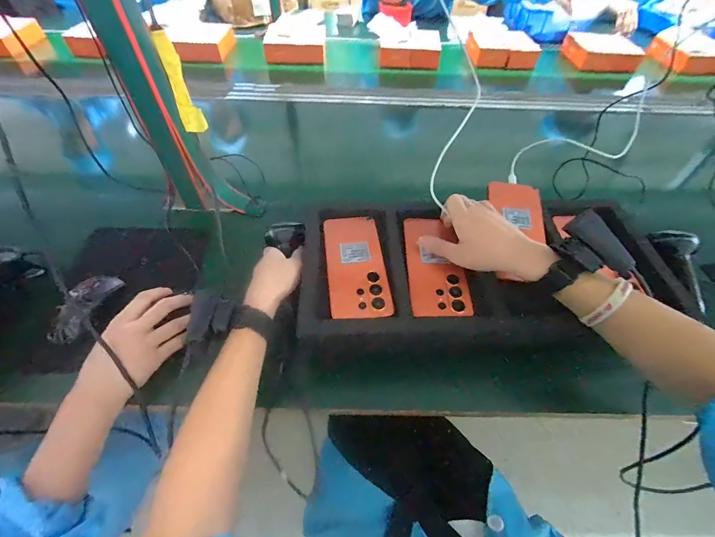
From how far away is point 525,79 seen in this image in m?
1.101

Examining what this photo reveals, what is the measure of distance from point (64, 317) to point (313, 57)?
3.511 ft

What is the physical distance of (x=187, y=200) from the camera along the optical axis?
597 mm

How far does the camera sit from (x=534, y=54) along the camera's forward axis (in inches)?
40.00

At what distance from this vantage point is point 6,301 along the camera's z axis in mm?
450

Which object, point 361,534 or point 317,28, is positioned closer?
point 361,534

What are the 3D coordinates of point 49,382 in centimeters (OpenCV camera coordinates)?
(-43.0, 15.9, 45.3)

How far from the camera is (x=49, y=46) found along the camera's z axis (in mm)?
1147

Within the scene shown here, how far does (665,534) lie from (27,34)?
230.8cm

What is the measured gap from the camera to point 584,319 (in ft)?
1.203

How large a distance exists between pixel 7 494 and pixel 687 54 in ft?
6.706

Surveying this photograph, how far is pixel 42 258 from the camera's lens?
50.5cm

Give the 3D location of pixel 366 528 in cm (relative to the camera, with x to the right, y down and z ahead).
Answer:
(1.2, 35.3, 44.2)

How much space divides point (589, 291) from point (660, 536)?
0.844 m

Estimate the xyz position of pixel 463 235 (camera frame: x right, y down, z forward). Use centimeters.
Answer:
(13.5, -4.2, 41.5)

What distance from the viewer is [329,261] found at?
1.465 ft

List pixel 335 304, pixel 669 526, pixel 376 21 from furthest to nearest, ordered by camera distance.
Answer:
1. pixel 376 21
2. pixel 669 526
3. pixel 335 304

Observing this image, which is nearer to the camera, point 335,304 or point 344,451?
point 335,304

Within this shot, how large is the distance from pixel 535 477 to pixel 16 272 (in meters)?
1.184

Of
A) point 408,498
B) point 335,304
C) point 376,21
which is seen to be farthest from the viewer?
point 376,21

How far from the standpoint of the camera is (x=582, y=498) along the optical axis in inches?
32.06

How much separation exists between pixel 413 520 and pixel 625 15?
1755 mm

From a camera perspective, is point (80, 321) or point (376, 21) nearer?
point (80, 321)
